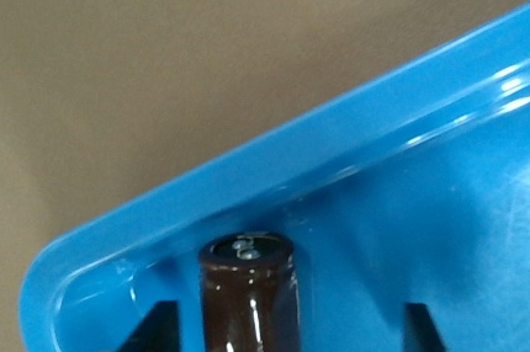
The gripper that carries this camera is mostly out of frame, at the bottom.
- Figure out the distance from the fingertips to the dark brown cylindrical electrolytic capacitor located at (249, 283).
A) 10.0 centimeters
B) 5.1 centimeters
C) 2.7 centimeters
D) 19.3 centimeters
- B
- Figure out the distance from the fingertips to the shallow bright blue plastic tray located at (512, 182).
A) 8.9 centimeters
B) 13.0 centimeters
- A
